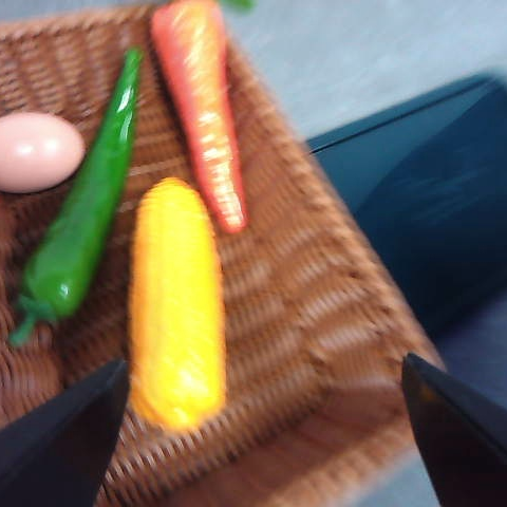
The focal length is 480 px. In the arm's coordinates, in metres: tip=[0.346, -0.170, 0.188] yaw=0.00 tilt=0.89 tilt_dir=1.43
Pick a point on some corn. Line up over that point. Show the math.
Corn: pixel (174, 305)
Spot straight below the gripper: (222, 452)
Offset right in the image ≈ -0.030 m
Offset up in the image ≈ 0.059 m
Image right, in the arm's axes = (cos(yaw), sin(yaw)) = (cos(0.00), sin(0.00)) = (1.000, 0.000)
Image up, in the arm's axes = (-sin(yaw), cos(yaw)) = (0.000, 1.000)
Move = offset right × image right + offset up × image up = -0.030 × (1.000, 0.000) + 0.059 × (0.000, 1.000) = (-0.030, 0.059) m
Target = tip + move = (0.346, -0.170) + (-0.030, 0.059) = (0.316, -0.111) m
Length of the move = √((-0.030)² + 0.059²) = 0.066 m
Lined up to begin with (within 0.02 m)? 0.066 ≥ 0.02, so no
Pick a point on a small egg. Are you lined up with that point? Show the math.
Small egg: pixel (23, 150)
Spot straight below the gripper: (222, 452)
Offset right in the image ≈ -0.119 m
Offset up in the image ≈ 0.145 m
Image right, in the arm's axes = (cos(yaw), sin(yaw)) = (cos(0.00), sin(0.00)) = (1.000, 0.000)
Image up, in the arm's axes = (-sin(yaw), cos(yaw)) = (0.000, 1.000)
Move = offset right × image right + offset up × image up = -0.119 × (1.000, 0.000) + 0.145 × (0.000, 1.000) = (-0.119, 0.145) m
Target = tip + move = (0.346, -0.170) + (-0.119, 0.145) = (0.227, -0.025) m
Length of the move = √((-0.119)² + 0.145²) = 0.188 m
Lined up (within 0.02 m)? 0.188 ≥ 0.02, so no
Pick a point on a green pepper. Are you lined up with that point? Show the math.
Green pepper: pixel (85, 228)
Spot straight below the gripper: (222, 452)
Offset right in the image ≈ -0.082 m
Offset up in the image ≈ 0.105 m
Image right, in the arm's axes = (cos(yaw), sin(yaw)) = (cos(0.00), sin(0.00)) = (1.000, 0.000)
Image up, in the arm's axes = (-sin(yaw), cos(yaw)) = (0.000, 1.000)
Move = offset right × image right + offset up × image up = -0.082 × (1.000, 0.000) + 0.105 × (0.000, 1.000) = (-0.082, 0.105) m
Target = tip + move = (0.346, -0.170) + (-0.082, 0.105) = (0.264, -0.065) m
Length of the move = √((-0.082)² + 0.105²) = 0.133 m
Lined up (within 0.02 m)? 0.133 ≥ 0.02, so no
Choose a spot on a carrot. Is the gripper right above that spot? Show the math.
Carrot: pixel (201, 106)
Spot straight below the gripper: (222, 452)
Offset right in the image ≈ -0.026 m
Offset up in the image ≈ 0.187 m
Image right, in the arm's axes = (cos(yaw), sin(yaw)) = (cos(0.00), sin(0.00)) = (1.000, 0.000)
Image up, in the arm's axes = (-sin(yaw), cos(yaw)) = (0.000, 1.000)
Move = offset right × image right + offset up × image up = -0.026 × (1.000, 0.000) + 0.187 × (0.000, 1.000) = (-0.026, 0.187) m
Target = tip + move = (0.346, -0.170) + (-0.026, 0.187) = (0.320, 0.017) m
Length of the move = √((-0.026)² + 0.187²) = 0.189 m
Lined up (within 0.02 m)? 0.189 ≥ 0.02, so no
